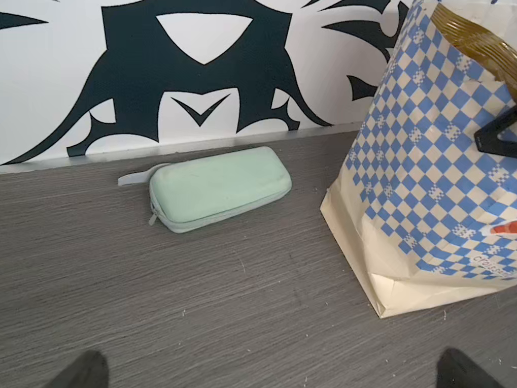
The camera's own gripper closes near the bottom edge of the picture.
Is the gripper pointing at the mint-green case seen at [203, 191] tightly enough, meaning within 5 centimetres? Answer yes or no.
no
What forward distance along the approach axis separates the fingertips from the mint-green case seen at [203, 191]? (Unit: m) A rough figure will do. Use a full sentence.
The mint-green case seen at [203, 191] lies ahead of the gripper tips, along the gripper axis, by 0.30 metres.
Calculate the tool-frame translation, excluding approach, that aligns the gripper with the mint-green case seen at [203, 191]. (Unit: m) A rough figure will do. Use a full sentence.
The sideways and vertical offset from the gripper's axis to the mint-green case seen at [203, 191] is 0.07 metres to the left and 0.11 metres down.
